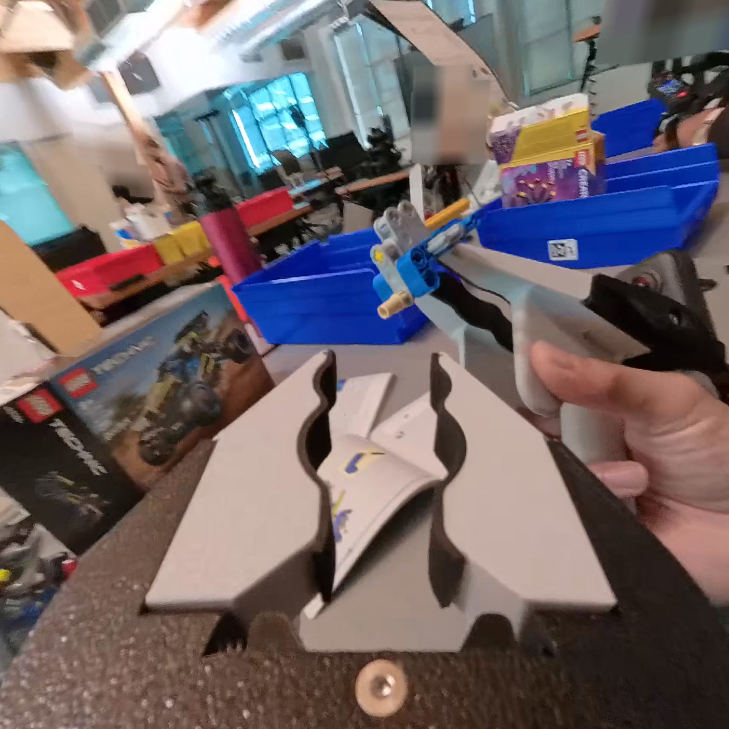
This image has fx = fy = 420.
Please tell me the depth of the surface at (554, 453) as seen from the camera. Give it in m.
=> I'd estimate 0.089m.
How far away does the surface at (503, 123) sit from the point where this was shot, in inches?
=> Roughly 24.6in from the viewpoint.
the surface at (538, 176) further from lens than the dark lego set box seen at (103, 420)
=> yep
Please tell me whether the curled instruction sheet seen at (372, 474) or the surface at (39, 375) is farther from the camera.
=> The surface at (39, 375), it's more distant.
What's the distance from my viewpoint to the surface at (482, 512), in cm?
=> About 7.5cm from the camera.
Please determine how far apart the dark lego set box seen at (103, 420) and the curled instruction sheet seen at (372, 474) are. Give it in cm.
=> I get 24.3cm.
